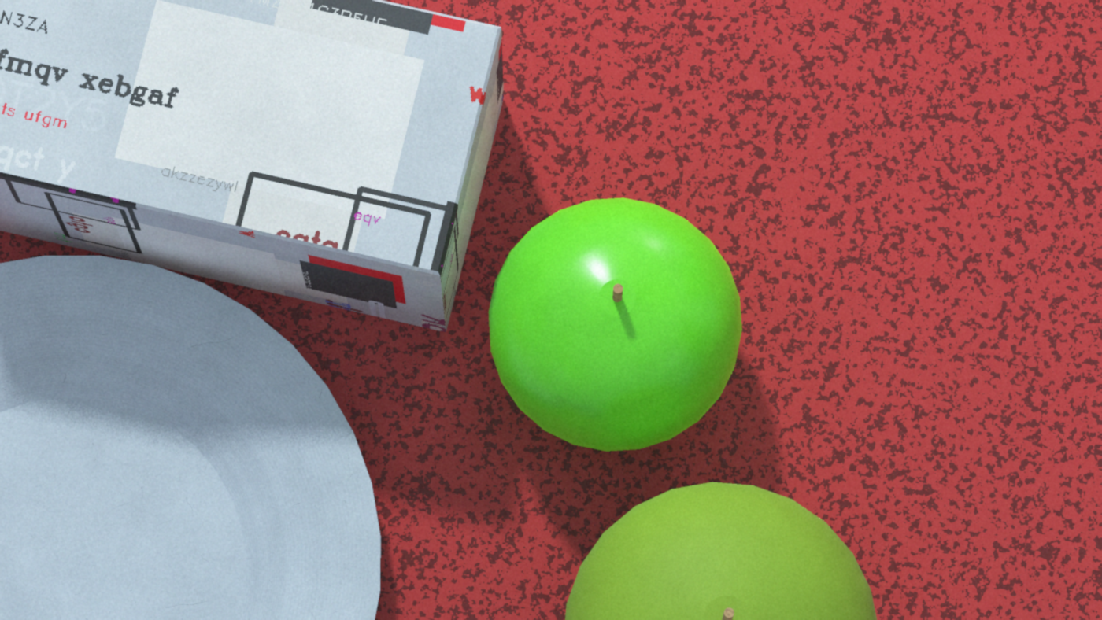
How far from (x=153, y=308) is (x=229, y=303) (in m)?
0.021

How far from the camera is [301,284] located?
1.047 metres

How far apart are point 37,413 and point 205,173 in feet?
0.311

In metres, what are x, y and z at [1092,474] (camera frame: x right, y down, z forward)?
(0.147, 0.045, 1.056)

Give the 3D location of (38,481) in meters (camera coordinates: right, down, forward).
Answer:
(-0.138, 0.046, 1.050)

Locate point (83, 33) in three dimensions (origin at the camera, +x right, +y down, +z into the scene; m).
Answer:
(-0.121, -0.072, 1.012)

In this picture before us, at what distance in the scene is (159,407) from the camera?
1053 millimetres

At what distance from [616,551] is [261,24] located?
165mm

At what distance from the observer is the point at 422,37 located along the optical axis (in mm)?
1012

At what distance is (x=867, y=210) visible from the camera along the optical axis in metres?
1.072

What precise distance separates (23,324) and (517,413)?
13.6 centimetres

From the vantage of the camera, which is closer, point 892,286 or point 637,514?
point 637,514

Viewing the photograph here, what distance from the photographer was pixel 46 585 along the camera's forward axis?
41.09 inches

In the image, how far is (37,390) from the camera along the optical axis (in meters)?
1.054

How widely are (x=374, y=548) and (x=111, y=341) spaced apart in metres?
0.092

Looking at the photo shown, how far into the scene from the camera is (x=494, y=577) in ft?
3.440

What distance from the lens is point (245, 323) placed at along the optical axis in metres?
1.048

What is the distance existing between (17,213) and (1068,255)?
0.286 metres

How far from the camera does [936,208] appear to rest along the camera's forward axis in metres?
1.072
